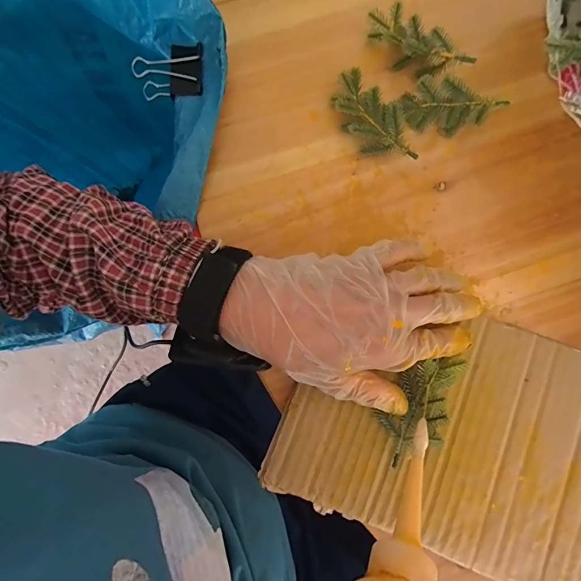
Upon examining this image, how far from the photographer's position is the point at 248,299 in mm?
211

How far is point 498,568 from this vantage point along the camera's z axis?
0.245 meters

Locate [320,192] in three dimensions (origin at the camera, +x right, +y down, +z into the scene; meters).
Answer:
(0.025, -0.081, 0.301)

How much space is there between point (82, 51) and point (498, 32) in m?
0.519

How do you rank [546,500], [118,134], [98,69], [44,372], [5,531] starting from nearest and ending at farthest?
[5,531]
[546,500]
[98,69]
[118,134]
[44,372]

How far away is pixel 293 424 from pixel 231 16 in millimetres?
358

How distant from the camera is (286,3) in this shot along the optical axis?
1.112 feet

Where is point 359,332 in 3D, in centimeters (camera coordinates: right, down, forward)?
(4.1, 2.5, 21.5)

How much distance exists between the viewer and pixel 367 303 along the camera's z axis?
0.222 meters

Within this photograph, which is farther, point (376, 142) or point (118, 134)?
point (118, 134)

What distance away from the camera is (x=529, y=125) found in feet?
1.014

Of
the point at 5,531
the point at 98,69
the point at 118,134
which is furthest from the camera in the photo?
the point at 118,134

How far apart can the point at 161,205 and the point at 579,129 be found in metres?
0.355

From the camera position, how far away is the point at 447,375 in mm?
257

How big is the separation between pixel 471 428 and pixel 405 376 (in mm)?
59

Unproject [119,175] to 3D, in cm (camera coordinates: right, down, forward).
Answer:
(-42.9, -28.7, 91.2)

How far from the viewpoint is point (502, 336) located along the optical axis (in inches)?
10.66

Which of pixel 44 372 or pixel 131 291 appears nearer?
pixel 131 291

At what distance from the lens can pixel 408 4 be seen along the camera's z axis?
33.4cm

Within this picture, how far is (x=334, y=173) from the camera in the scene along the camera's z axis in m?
0.304

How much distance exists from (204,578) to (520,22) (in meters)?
0.537

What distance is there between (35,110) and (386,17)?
0.584 metres
